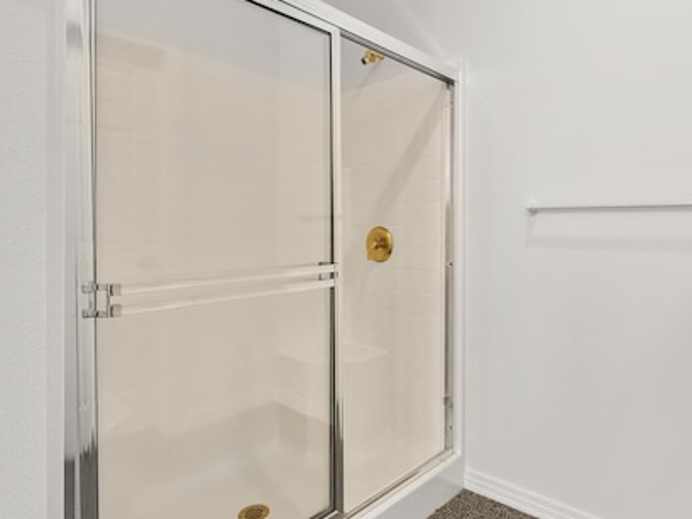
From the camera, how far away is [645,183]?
1403mm

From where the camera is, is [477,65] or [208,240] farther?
[477,65]

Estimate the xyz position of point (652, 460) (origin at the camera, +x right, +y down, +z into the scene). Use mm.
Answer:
(921, 604, 1437)

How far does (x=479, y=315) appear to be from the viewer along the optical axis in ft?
6.03

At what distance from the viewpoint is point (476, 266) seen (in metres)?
1.84

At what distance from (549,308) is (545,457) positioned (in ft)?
1.68

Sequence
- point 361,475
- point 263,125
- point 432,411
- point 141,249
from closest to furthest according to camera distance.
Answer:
point 141,249 → point 263,125 → point 361,475 → point 432,411

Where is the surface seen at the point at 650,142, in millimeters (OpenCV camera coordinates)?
(902, -345, 1385)

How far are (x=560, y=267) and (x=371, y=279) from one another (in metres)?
0.64

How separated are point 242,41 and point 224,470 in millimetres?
1099

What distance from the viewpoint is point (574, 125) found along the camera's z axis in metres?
1.54

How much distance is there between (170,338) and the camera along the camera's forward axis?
1.21m

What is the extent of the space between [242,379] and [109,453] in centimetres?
37

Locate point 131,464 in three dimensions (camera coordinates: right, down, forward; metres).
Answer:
(-0.45, 0.44, 1.14)

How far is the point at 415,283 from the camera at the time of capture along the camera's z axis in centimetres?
188

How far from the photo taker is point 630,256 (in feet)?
4.74

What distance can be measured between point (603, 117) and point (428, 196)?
651 mm

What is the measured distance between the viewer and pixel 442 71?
1781 mm

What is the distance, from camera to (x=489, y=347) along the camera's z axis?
5.95 ft

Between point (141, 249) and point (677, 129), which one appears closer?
point (141, 249)

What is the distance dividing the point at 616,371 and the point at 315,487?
3.20 ft

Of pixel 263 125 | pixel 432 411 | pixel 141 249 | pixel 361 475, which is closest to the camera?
pixel 141 249
